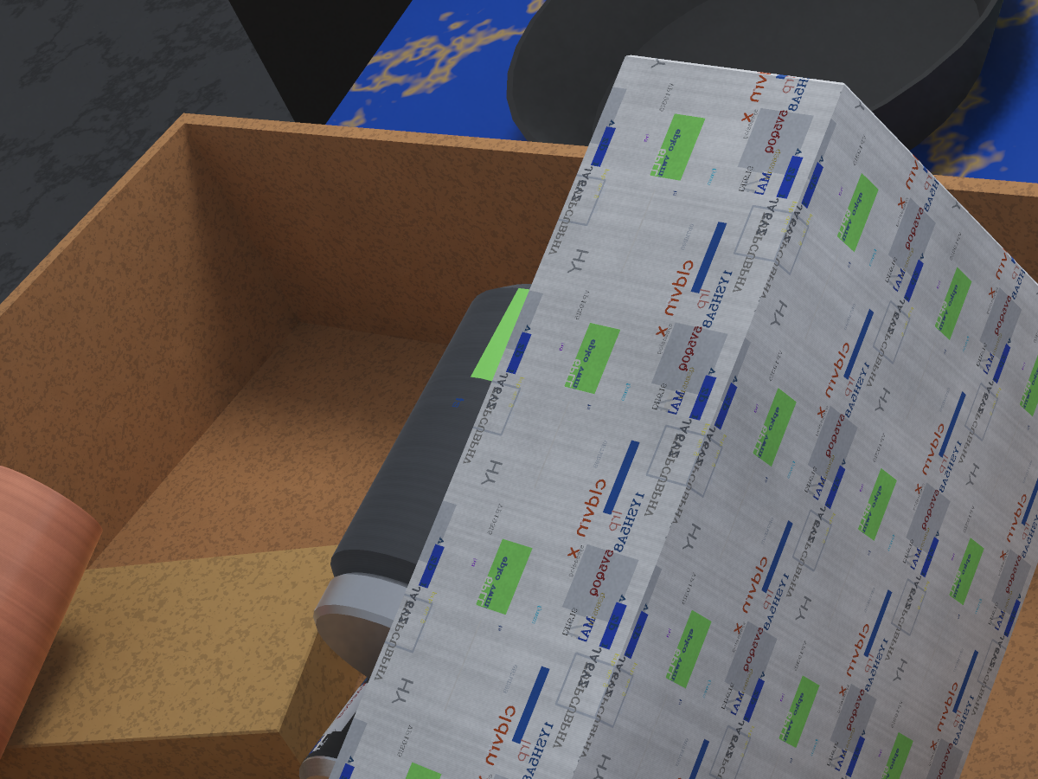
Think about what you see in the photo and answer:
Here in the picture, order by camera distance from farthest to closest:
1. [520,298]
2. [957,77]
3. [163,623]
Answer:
[957,77] > [163,623] > [520,298]

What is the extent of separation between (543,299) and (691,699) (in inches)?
3.89

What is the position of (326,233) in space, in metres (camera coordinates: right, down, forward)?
(-0.083, -0.067, 1.024)

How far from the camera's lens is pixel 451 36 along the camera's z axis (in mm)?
1243

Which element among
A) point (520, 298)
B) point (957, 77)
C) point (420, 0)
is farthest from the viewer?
point (420, 0)

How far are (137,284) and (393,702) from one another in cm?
51.4

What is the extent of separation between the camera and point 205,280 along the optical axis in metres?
1.04

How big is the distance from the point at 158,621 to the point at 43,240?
235.6 centimetres

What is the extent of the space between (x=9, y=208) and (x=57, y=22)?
1.657 feet

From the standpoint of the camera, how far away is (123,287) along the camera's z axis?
1009 millimetres

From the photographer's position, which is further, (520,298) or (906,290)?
(520,298)

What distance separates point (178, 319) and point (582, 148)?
9.25 inches

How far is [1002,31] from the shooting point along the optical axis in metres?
1.05

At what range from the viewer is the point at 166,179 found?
3.346 feet

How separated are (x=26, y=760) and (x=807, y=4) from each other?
20.13 inches

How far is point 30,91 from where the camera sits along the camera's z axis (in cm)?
354.9

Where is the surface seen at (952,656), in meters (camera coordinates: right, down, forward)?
(0.113, 0.069, 0.616)

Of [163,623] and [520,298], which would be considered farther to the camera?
[163,623]

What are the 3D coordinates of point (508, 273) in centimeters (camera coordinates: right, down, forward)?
(-0.4, -4.7, 96.7)

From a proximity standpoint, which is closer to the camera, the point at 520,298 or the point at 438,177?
the point at 520,298

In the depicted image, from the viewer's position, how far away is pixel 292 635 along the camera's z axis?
0.88 meters

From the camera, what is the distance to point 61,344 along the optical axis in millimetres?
988

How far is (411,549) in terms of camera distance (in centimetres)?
72.0
